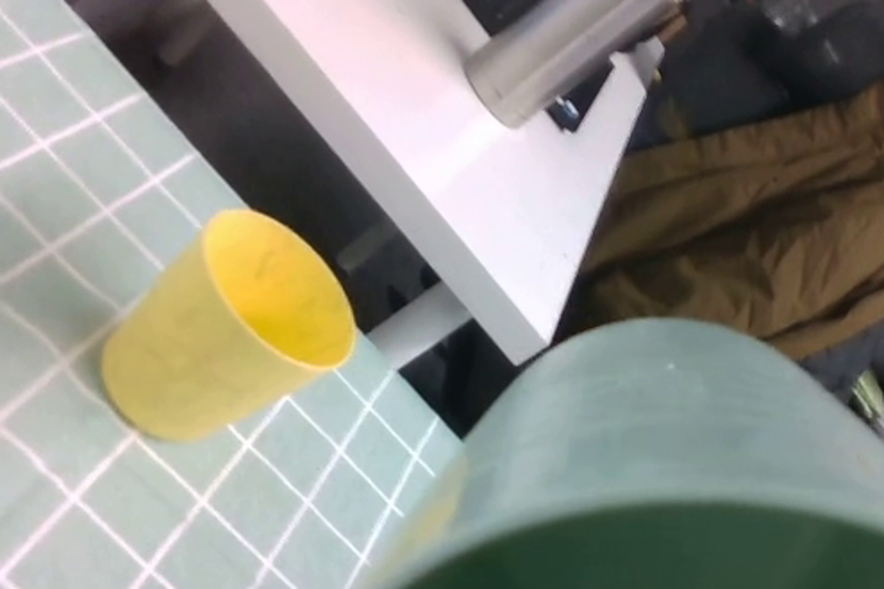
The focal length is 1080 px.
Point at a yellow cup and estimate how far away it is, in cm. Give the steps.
Pixel: (224, 341)
Edges: (148, 433), (314, 250)
Size in the image = sqrt((314 - 148)^2 + (433 - 250)^2) = 247 px
Physical size ≈ 10.2 cm
Distance = focal length * physical size / size in the image = 1080 * 10.2 / 247 = 44.6 cm
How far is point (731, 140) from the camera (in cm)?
157.5
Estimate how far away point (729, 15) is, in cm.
166.9
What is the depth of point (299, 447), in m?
0.530
